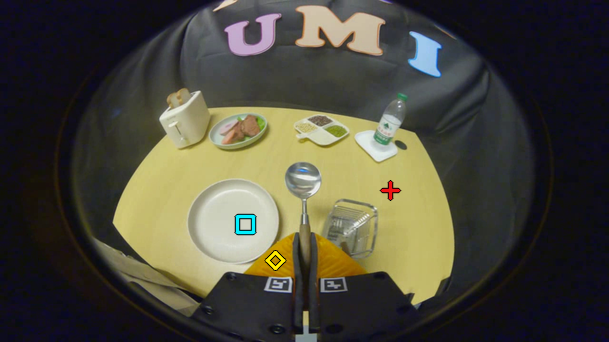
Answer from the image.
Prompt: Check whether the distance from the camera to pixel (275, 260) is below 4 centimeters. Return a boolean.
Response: False

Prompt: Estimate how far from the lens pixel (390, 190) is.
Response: 38.9 centimeters

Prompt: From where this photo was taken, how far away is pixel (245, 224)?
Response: 30.7 centimeters

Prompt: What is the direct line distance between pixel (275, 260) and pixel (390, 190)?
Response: 38.9 centimeters

